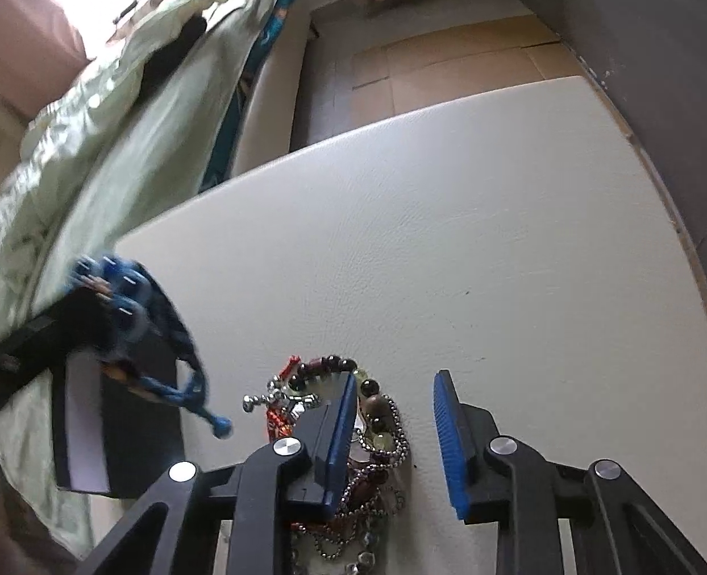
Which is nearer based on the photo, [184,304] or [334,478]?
[334,478]

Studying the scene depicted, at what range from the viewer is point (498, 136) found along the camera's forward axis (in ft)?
0.550

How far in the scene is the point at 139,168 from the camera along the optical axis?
393 mm

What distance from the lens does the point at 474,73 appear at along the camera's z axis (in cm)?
80.2

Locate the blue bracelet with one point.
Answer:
[165,362]

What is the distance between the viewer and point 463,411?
9.1cm

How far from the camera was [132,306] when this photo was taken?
104mm

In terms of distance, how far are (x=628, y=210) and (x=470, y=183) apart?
0.267 feet

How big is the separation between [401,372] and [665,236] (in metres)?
0.139

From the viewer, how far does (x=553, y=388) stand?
0.380ft

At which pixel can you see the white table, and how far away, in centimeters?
(477, 248), 15.1 centimeters

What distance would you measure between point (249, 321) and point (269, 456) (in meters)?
0.128

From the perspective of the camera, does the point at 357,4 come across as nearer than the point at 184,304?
No

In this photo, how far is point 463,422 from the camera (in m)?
0.086

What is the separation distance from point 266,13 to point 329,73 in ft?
1.185

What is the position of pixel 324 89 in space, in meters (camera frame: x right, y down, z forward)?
(-0.112, -0.665, 1.044)

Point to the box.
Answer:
(85, 441)

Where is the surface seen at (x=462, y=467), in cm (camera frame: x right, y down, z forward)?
(2.4, 4.1, 7.0)

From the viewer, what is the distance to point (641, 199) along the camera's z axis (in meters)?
0.120

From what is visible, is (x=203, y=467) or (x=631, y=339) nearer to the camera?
(x=631, y=339)
